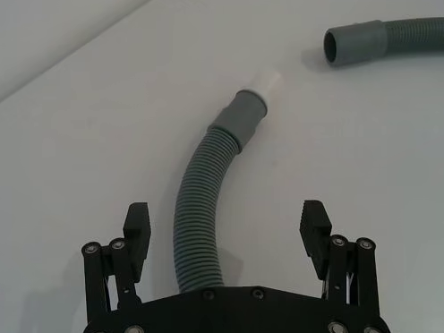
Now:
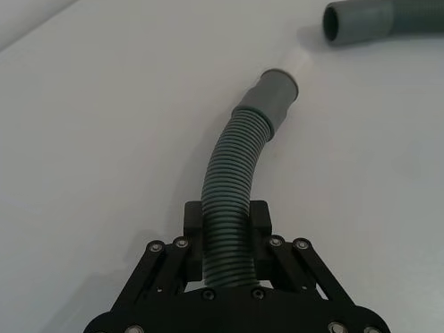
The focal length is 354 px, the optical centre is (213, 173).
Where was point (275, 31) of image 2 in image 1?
[280, 54]
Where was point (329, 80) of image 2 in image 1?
[326, 97]
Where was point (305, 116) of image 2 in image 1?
[301, 130]
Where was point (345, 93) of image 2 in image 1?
[339, 109]
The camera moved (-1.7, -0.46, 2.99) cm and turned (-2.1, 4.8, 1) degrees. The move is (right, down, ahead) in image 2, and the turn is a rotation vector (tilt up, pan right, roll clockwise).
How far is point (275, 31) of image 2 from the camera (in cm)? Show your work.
Match in image 1: (280, 54)
Lens distortion: small
With the camera's turn undone = (280, 54) rotated by (2.1, -4.8, -1) degrees = (248, 40)
Shift in x = 248 − 275 = -27 px
Pixels from centre = 248 − 213 = 35 px
Depth = (focal length × move right − pixels from centre × move ahead) / shift = (354 × (-1.7) − 35 × 2.99) / (-27) = (-601.8 − 104.65) / (-27) = -706.45 / (-27) = 26.2 cm
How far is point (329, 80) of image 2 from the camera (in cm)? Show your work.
Match in image 1: (326, 97)
Lens distortion: small
With the camera's turn undone = (326, 97) rotated by (2.1, -4.8, -1) degrees = (293, 84)
Shift in x = 293 − 329 = -36 px
Pixels from centre = 293 − 213 = 80 px
Depth = (focal length × move right − pixels from centre × move ahead) / shift = (354 × (-1.7) − 80 × 2.99) / (-36) = (-601.8 − 239.2) / (-36) = -841 / (-36) = 23.4 cm
